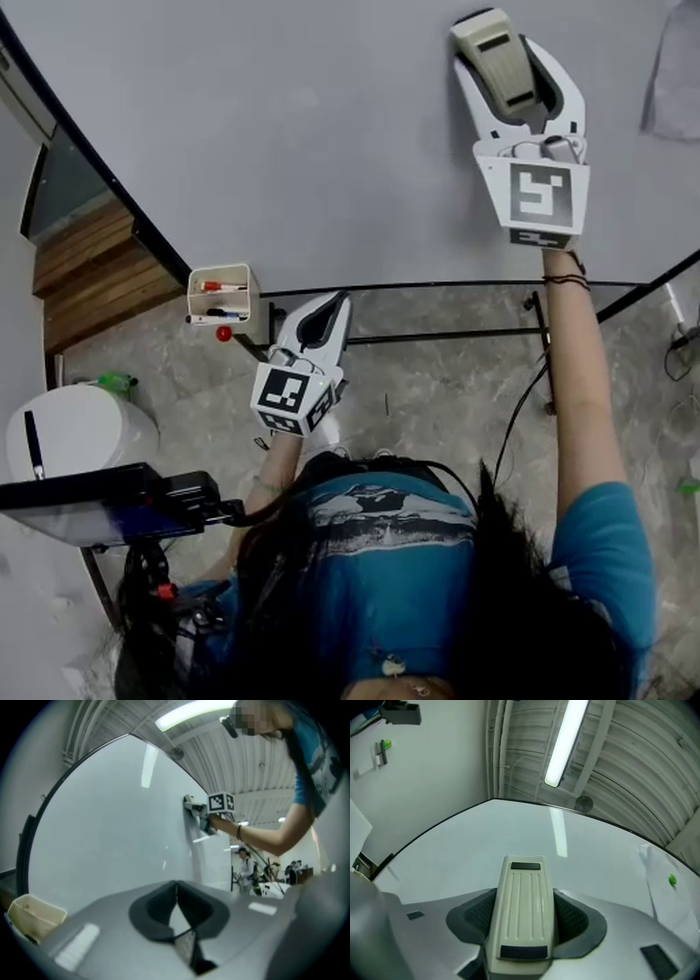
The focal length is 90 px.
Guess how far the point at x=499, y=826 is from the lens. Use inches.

about 8.2 inches

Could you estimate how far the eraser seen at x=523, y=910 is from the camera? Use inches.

about 2.5 inches

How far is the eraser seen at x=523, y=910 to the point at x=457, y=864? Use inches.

about 5.4 inches

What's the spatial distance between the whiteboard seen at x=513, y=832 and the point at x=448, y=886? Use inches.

about 6.0 inches

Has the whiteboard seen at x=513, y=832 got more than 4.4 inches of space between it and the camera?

yep

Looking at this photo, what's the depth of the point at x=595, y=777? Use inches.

about 36.6 inches

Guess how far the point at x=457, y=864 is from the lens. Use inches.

about 5.4 inches

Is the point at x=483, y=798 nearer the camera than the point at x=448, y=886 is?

nope

